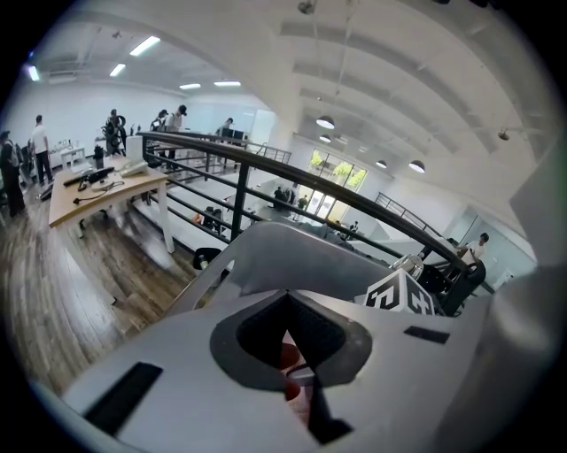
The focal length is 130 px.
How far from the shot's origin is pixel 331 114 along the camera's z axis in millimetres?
4392

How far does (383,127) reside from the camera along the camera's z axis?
3.64 metres

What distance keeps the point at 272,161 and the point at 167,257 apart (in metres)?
1.24

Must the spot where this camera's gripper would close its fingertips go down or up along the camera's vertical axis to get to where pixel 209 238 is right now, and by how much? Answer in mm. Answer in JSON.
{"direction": "down", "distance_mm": 88}

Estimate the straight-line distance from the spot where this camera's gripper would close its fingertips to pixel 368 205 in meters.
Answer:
0.77

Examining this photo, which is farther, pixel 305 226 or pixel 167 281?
pixel 167 281

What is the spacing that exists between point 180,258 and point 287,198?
691.3cm

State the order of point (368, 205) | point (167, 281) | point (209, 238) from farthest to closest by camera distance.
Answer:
point (209, 238) → point (167, 281) → point (368, 205)

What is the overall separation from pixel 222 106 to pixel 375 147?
6.51 meters

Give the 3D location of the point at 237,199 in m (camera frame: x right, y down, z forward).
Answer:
(-0.326, -0.175, 0.874)

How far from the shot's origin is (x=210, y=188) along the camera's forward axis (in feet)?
7.66

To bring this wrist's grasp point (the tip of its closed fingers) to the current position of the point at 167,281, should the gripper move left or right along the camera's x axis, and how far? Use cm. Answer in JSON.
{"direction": "left", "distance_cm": 95.6}

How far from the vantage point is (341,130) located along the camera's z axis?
16.386 feet

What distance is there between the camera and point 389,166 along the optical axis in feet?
17.11

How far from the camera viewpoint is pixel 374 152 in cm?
511.5

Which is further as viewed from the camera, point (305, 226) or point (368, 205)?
point (368, 205)

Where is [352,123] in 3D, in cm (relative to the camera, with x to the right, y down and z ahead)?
(279.5, -428.1, 446.0)

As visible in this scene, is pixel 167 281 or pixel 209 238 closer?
pixel 167 281

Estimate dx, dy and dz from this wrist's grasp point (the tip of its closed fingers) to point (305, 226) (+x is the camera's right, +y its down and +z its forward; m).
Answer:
(0.077, -0.045, 0.459)

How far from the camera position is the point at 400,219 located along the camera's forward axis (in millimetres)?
677

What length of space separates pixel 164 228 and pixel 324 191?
125.3cm

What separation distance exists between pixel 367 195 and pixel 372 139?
2792 millimetres

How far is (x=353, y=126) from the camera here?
460.0 cm

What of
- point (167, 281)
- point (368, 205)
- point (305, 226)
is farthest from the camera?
point (167, 281)

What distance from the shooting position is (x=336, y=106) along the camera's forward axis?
3.79 m

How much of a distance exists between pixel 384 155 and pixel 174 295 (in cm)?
789.8

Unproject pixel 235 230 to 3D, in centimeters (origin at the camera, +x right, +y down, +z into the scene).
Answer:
(-40.0, 4.4, 102.2)
